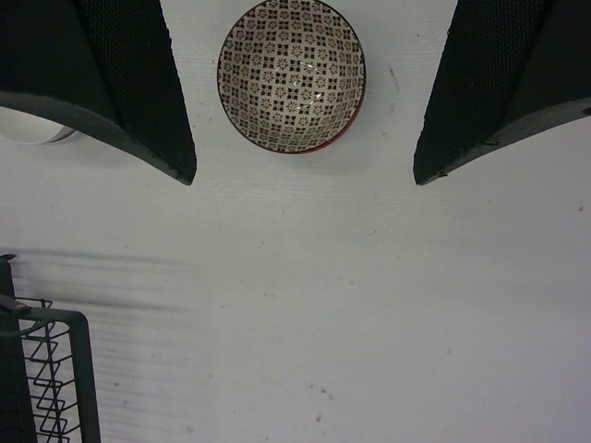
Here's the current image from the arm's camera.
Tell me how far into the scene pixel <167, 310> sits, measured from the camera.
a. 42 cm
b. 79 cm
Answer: a.
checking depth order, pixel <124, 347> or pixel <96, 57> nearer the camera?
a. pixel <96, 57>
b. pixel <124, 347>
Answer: a.
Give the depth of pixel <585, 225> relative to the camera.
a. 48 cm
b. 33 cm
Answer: b.
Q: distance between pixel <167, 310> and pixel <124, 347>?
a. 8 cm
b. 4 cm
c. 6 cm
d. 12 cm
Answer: a.
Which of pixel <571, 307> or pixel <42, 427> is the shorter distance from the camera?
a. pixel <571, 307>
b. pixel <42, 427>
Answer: a.
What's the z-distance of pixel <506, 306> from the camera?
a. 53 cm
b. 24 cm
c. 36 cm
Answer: c.
